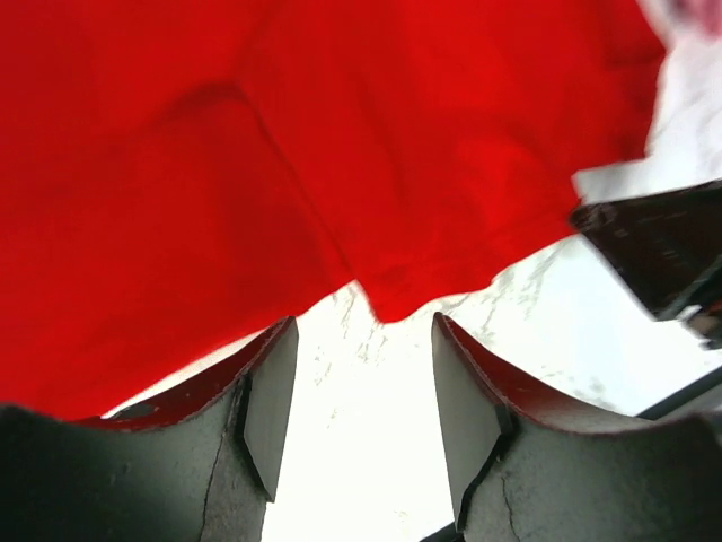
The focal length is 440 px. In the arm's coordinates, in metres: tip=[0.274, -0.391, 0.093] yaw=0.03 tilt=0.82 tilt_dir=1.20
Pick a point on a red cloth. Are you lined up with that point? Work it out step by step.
Red cloth: at (217, 160)
Where the gripper would land if lowered straight down: (308, 292)
Offset right in the image ~ -0.039 m
Offset up in the image ~ 0.060 m
Image right, in the arm's axes = (cos(yaw), sin(yaw)) = (cos(0.03), sin(0.03)) = (1.000, 0.030)
Image up, in the arm's axes = (-sin(yaw), cos(yaw)) = (-0.030, 1.000)
Move = offset right * image right + offset up * image up = -0.039 * (1.000, 0.030) + 0.060 * (-0.030, 1.000) = (-0.041, 0.059) m
Goal = tip + move = (0.274, -0.391) + (-0.041, 0.059) = (0.233, -0.332) m
Length of the move = sqrt((-0.041)**2 + 0.059**2) = 0.072 m
Lined up (within 0.02 m)? 0.072 >= 0.02, so no
